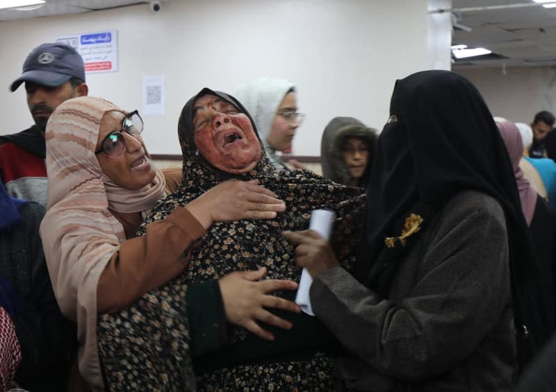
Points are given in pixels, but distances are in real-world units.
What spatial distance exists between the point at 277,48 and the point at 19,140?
317 cm

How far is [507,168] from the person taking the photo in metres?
1.39

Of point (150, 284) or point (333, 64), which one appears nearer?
point (150, 284)

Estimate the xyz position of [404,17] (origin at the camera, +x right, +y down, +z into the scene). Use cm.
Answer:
(98, -138, 478)

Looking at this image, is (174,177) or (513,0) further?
(513,0)

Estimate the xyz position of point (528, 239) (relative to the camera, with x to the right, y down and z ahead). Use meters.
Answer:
(0.56, 0.10, 1.39)

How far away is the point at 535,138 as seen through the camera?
705 cm

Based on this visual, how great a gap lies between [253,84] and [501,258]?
1.66 m

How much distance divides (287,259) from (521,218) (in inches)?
21.9

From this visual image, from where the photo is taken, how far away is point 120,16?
6.05m

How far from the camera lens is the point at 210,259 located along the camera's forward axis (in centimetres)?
152

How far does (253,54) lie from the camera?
17.8ft

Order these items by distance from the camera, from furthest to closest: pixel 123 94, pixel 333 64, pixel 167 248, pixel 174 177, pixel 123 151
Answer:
pixel 123 94 → pixel 333 64 → pixel 174 177 → pixel 123 151 → pixel 167 248

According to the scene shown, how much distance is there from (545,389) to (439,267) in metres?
0.83

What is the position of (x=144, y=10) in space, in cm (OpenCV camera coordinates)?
(-127, -177, 591)

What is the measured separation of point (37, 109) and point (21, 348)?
1.30 metres

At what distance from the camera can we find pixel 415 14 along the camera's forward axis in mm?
4738

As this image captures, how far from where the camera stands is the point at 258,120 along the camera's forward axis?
2.64m

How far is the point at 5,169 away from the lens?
2443mm

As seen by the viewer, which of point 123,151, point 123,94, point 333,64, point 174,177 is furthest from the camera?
point 123,94

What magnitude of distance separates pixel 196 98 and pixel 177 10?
4.35 m

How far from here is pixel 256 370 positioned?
149 centimetres

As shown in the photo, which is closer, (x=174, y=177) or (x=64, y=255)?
(x=64, y=255)
